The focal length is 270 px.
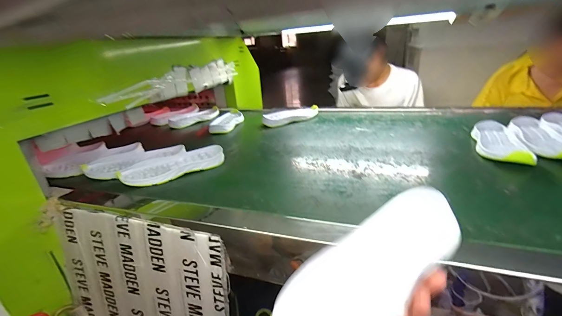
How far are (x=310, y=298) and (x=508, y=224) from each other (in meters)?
0.291

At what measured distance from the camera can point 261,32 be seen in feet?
3.621

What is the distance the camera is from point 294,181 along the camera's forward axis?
0.486 metres

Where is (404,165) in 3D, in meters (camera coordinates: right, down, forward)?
(0.244, 0.014, 0.523)

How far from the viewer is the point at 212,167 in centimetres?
58.5

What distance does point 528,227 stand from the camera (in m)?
0.335

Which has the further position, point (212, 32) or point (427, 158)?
point (212, 32)

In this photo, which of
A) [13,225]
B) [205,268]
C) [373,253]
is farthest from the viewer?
[13,225]

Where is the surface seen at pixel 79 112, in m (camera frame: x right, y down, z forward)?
(-0.392, -0.089, 0.517)

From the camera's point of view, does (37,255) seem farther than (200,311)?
Yes

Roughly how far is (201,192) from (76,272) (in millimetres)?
263

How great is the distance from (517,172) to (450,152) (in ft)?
0.387

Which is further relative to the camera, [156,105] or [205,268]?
[156,105]

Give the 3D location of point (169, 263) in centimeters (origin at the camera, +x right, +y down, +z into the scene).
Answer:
(-17.4, 16.4, 41.5)

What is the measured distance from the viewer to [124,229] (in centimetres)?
43.0

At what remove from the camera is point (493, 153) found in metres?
0.520

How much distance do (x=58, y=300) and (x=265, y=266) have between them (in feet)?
1.374

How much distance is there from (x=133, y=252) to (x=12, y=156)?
0.775ft

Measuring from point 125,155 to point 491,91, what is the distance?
1.625 metres

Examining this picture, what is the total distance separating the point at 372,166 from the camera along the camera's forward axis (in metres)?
0.525

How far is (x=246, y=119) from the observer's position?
95.2 cm

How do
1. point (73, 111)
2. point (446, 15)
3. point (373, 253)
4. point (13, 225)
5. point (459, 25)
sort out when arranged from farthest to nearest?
point (459, 25) → point (446, 15) → point (73, 111) → point (13, 225) → point (373, 253)

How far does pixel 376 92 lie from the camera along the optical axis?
139.0 centimetres
